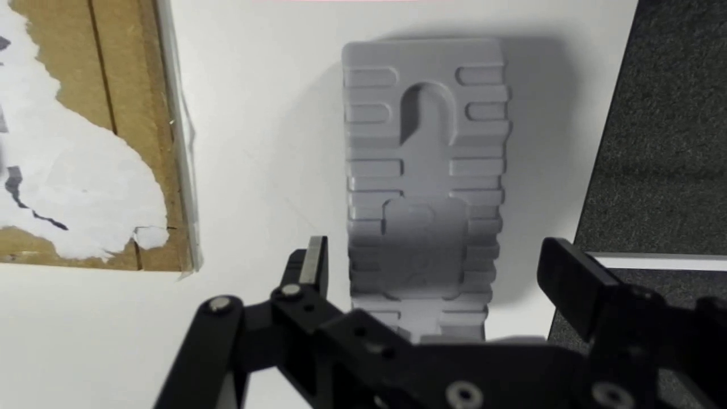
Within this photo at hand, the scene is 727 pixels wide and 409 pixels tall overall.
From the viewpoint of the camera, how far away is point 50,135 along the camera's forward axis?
0.185 metres

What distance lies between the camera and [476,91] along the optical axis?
124 millimetres

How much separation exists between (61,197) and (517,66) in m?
0.215

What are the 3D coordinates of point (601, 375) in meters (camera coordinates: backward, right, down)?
(-0.080, 0.046, 0.033)

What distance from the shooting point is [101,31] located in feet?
0.551

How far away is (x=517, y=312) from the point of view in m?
0.217

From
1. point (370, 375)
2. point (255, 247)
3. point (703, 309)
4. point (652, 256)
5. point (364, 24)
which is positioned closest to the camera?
point (370, 375)

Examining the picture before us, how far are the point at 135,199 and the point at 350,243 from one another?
0.386ft

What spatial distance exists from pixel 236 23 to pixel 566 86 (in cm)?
13.9

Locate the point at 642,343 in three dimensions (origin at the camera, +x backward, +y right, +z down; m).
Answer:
(-0.092, 0.062, 0.031)

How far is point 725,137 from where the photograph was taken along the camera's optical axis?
92.6 centimetres

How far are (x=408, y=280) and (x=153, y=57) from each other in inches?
5.41

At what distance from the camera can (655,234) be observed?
1020 millimetres

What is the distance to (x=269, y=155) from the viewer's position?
0.188 m

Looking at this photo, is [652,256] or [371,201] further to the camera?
[652,256]

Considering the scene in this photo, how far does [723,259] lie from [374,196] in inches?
39.98

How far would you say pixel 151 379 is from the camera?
243mm

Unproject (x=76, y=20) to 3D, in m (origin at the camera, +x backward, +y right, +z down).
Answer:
(-0.167, -0.116, -0.075)

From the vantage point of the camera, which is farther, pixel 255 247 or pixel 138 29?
pixel 255 247

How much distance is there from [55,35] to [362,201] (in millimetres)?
146

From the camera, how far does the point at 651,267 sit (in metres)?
0.821

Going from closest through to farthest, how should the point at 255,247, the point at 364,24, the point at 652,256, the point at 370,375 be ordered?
1. the point at 370,375
2. the point at 364,24
3. the point at 255,247
4. the point at 652,256

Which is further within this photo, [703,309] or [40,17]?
[40,17]
